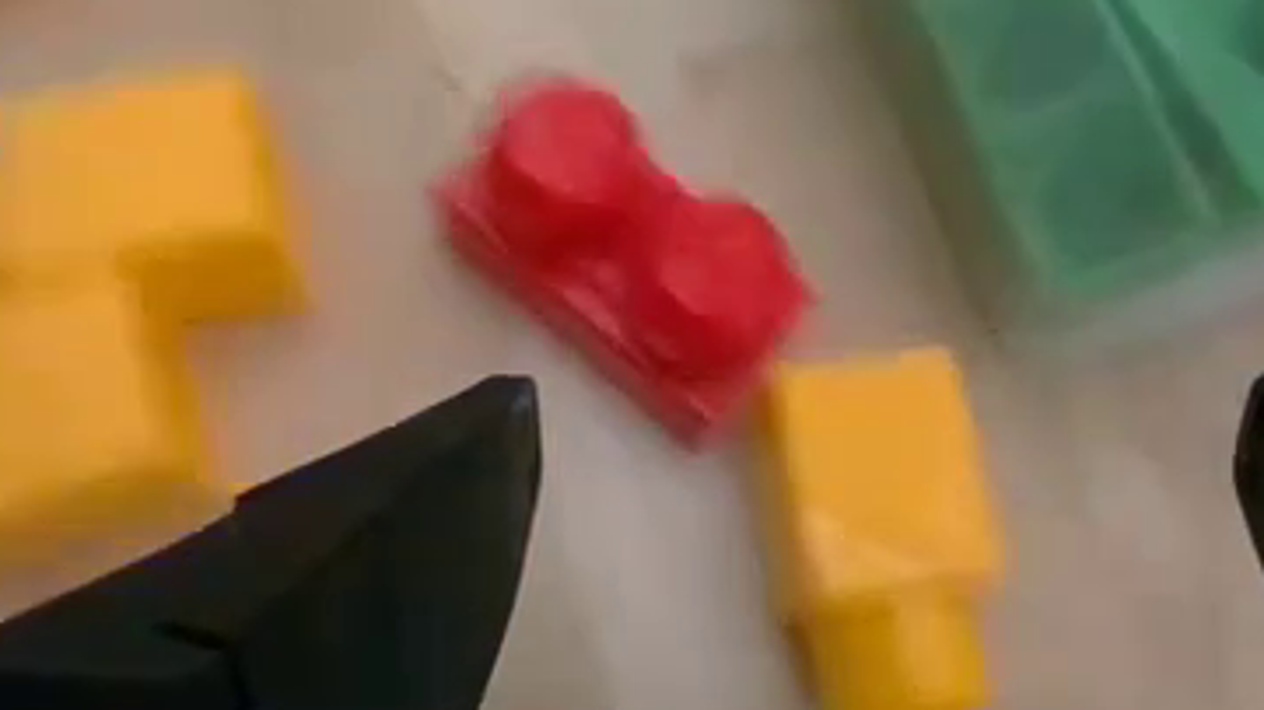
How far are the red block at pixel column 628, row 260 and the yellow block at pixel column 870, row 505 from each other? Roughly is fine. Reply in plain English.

The estimated distance from the yellow block at pixel column 870, row 505 to the red block at pixel column 628, row 260 is 5 cm.

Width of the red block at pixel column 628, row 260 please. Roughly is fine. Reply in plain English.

The red block at pixel column 628, row 260 measures 3 cm across.

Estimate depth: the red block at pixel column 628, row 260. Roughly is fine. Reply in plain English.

The estimated depth of the red block at pixel column 628, row 260 from the camera is 18 cm.

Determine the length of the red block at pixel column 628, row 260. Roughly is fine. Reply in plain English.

End to end, the red block at pixel column 628, row 260 spans about 6 cm.

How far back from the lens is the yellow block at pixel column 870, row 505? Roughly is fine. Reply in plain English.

The yellow block at pixel column 870, row 505 sits 16 cm from the camera.

